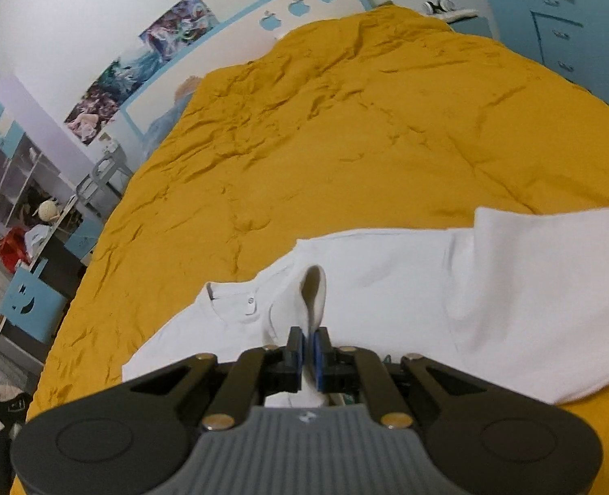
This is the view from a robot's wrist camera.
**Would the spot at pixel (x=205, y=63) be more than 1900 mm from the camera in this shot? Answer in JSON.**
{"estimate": false}

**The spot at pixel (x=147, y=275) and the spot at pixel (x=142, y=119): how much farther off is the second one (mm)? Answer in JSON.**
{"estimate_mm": 987}

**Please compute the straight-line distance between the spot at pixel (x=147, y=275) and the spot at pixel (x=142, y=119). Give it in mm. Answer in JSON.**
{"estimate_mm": 1488}

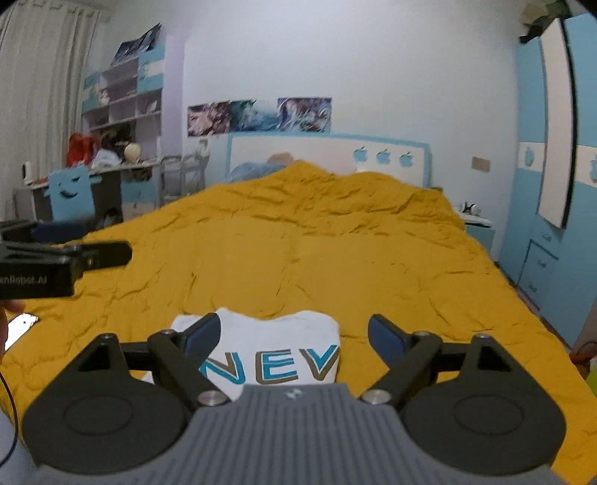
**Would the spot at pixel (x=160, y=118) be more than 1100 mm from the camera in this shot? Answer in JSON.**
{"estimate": true}

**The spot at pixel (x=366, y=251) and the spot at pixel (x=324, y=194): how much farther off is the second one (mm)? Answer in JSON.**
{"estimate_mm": 686}

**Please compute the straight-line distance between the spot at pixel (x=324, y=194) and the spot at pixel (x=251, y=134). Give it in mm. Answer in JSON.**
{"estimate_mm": 965}

